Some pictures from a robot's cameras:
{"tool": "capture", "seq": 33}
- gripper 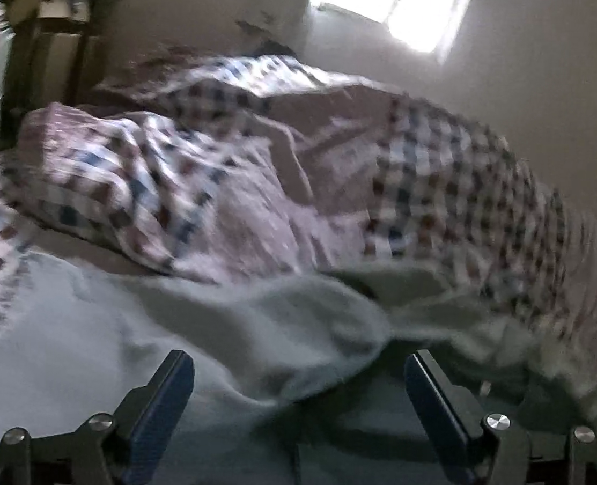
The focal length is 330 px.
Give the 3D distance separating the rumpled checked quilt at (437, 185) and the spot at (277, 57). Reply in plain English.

My estimate is 538 millimeters.

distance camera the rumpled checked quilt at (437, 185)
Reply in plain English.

Depth: 533 millimeters.

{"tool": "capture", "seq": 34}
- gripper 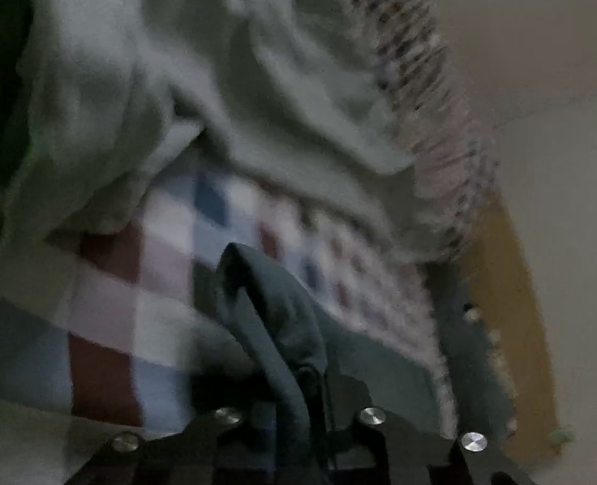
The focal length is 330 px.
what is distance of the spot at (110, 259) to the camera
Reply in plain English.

About 93 millimeters from the camera.

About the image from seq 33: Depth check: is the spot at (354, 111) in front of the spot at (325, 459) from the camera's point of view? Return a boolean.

false

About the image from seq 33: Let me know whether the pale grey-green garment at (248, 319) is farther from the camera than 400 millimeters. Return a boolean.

false

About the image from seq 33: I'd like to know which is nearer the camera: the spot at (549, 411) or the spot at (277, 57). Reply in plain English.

That would be the spot at (549, 411).

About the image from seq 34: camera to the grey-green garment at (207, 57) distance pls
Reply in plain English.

Somewhere near 147 millimeters.

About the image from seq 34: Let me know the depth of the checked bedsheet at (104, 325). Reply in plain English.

83 millimeters.

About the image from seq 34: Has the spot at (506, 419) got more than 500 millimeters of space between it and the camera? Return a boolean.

true

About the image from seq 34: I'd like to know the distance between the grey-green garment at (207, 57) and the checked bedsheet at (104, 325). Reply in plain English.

Around 137 millimeters.

